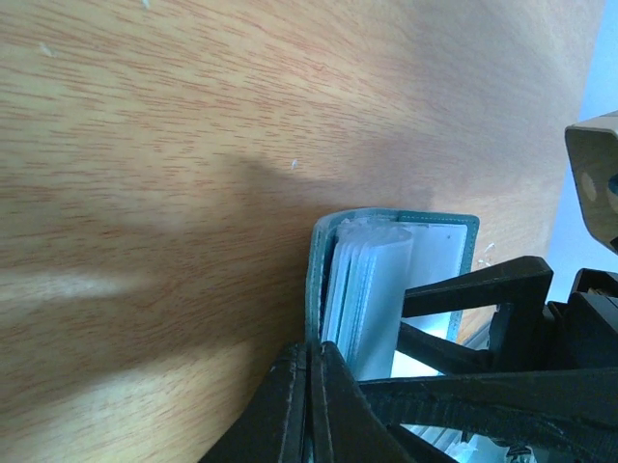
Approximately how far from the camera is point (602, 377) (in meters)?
0.093

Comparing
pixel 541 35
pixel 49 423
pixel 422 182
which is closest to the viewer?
pixel 49 423

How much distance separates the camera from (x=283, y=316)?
0.137 metres

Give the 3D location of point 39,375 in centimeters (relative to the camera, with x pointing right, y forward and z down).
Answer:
(-5.7, 8.0, 3.1)

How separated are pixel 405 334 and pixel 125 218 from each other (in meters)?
0.130

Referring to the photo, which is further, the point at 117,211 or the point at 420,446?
the point at 420,446

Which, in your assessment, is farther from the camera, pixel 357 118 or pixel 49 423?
pixel 357 118

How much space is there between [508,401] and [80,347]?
104 millimetres

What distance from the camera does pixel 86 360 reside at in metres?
0.087

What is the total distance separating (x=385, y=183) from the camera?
173 mm

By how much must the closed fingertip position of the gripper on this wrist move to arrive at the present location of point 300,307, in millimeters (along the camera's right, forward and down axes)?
(-3, 49, -4)

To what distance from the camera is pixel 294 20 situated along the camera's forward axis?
0.113 m

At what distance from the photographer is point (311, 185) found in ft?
0.440

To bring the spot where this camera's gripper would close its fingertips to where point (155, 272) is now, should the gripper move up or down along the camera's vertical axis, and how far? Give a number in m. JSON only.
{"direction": "up", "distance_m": 0.023}

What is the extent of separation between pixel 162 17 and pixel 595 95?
28.12 inches

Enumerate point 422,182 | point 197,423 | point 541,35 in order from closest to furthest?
point 197,423 < point 422,182 < point 541,35

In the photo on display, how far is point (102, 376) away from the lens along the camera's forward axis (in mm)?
90

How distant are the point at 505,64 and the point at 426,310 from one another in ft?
0.679

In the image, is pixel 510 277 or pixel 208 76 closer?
pixel 208 76

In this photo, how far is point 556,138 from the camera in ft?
1.556

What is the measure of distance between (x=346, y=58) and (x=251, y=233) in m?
0.072

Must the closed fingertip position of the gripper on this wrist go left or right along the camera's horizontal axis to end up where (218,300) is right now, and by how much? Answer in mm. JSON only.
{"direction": "left", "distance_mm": 27}

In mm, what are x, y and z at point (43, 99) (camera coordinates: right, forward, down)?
(-50, 71, -24)

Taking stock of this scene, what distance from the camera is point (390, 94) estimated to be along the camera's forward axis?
0.161 metres

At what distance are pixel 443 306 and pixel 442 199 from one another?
0.088 metres

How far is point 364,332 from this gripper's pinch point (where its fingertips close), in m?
0.030

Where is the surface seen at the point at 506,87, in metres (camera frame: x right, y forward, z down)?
(0.149, 0.278, -0.105)
